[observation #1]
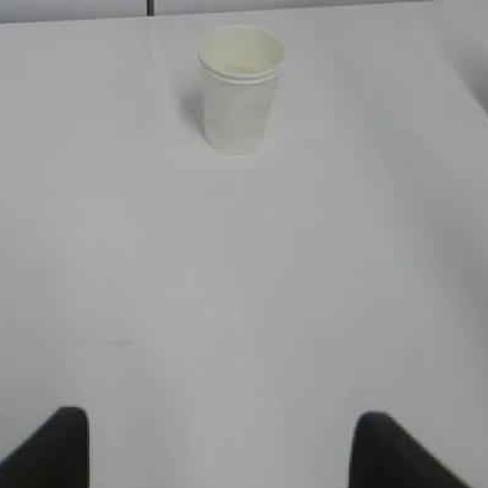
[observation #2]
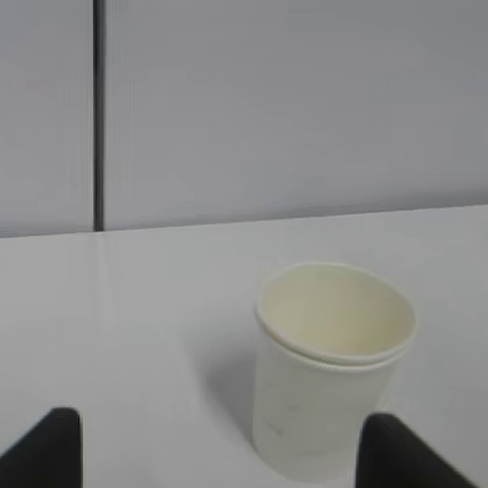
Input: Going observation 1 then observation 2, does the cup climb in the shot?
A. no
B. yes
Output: A.
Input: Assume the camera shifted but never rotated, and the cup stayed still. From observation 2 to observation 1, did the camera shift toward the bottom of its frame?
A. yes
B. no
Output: A.
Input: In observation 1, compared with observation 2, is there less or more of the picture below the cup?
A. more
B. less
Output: A.
